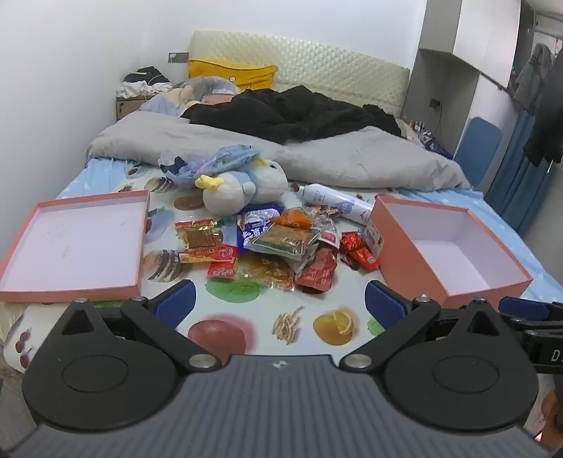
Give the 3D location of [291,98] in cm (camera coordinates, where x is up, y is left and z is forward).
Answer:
(50.0, -4.4, 100.0)

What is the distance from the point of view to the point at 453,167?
37.91 inches

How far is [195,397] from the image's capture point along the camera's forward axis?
1.77 inches

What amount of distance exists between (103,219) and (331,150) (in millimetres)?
721

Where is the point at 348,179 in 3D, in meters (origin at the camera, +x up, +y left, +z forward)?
(0.126, -0.208, 0.796)

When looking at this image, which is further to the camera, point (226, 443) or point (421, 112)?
point (421, 112)

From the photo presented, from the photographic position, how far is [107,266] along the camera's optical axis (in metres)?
0.404

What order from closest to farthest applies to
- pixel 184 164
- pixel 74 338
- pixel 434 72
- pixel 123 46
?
pixel 74 338 < pixel 184 164 < pixel 123 46 < pixel 434 72

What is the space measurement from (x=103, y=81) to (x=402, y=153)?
1777 millimetres

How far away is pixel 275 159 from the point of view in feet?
2.476

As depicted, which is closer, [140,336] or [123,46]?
[140,336]

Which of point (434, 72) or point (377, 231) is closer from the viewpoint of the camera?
point (377, 231)

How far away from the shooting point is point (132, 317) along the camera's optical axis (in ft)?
0.246

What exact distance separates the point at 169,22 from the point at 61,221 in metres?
1.959

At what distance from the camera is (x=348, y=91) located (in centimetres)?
191.2

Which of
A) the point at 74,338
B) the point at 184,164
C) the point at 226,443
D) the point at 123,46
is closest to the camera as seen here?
the point at 226,443

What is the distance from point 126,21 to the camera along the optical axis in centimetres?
119.3

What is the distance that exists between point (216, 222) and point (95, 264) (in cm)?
28.8

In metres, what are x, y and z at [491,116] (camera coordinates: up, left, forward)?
(0.914, -1.842, 1.613)

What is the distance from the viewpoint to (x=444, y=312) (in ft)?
0.270

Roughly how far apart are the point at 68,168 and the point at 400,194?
161.9cm

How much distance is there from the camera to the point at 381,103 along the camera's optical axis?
1.977m

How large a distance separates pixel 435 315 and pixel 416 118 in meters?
2.528
